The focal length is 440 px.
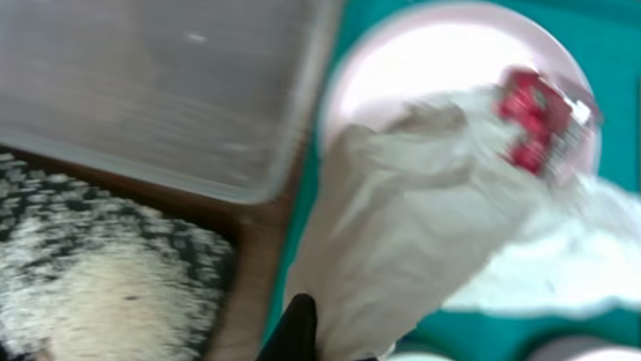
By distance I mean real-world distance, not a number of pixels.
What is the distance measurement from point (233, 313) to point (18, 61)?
252 millimetres

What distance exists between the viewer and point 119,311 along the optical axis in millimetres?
339

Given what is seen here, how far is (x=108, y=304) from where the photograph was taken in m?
0.34

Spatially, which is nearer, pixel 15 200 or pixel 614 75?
pixel 614 75

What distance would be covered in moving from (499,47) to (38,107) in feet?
1.13

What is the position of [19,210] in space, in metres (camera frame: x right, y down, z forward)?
(-0.233, 0.023, 0.338)

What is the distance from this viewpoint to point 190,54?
0.32m

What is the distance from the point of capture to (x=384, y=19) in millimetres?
315

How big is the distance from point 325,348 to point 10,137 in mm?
359

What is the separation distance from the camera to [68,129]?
0.33 metres

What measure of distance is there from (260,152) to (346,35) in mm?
106

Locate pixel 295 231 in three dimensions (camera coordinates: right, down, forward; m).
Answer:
(-0.019, 0.038, 0.330)

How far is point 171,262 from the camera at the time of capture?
33.7 centimetres

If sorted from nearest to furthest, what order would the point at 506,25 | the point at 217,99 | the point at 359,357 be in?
the point at 359,357 < the point at 506,25 < the point at 217,99

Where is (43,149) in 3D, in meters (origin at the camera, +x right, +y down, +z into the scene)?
(-0.212, -0.024, 0.334)

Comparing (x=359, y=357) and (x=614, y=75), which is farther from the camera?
(x=614, y=75)

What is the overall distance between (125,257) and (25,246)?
80 mm

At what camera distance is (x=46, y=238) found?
0.34 metres

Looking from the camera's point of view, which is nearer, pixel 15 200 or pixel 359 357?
pixel 359 357

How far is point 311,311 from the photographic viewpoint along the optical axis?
8.7 centimetres

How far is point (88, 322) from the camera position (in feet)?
1.12

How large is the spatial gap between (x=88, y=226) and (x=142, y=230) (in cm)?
4.3

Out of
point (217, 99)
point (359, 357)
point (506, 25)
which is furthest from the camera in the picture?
point (217, 99)
